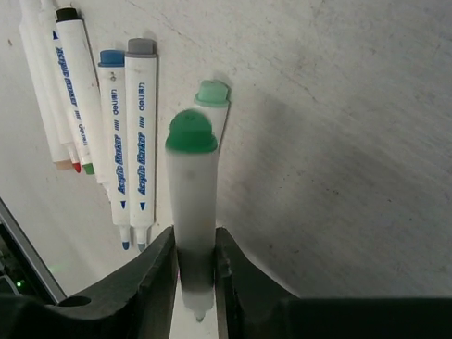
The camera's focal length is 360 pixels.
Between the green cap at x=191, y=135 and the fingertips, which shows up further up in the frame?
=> The green cap at x=191, y=135.
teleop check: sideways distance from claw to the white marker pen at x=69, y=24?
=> Left by 6.7 cm.
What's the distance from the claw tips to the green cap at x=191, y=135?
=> Roughly 7.4 cm.
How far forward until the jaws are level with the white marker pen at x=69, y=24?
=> Roughly 10.3 cm.
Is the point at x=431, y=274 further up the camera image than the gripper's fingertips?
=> No.
